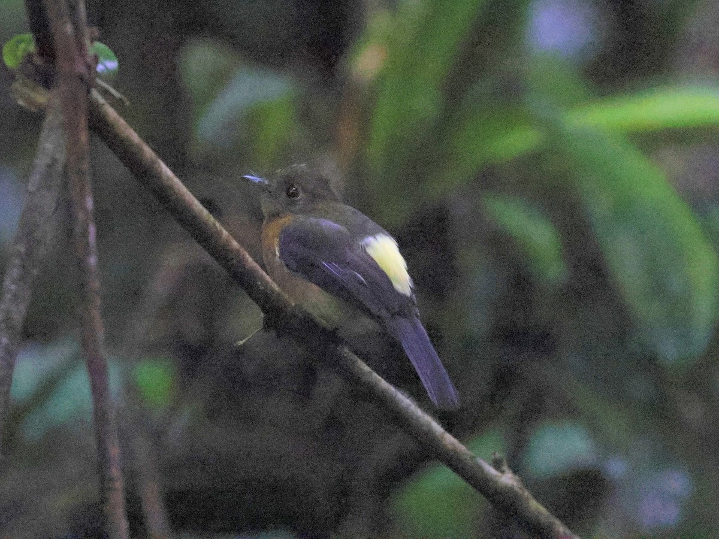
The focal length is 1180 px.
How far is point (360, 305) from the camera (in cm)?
41.8
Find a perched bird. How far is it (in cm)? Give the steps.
Position in the image: (344, 266)
Opposite edges: (257, 176), (458, 402)
Apparent size = sqrt((458 - 257)^2 + (402 - 176)^2) = 302 px
Real size: about 11.0 cm
Distance = focal length * real size / apparent size = 1180 * 11.0 / 302 = 43.0 cm
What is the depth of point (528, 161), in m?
0.582
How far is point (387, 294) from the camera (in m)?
0.416
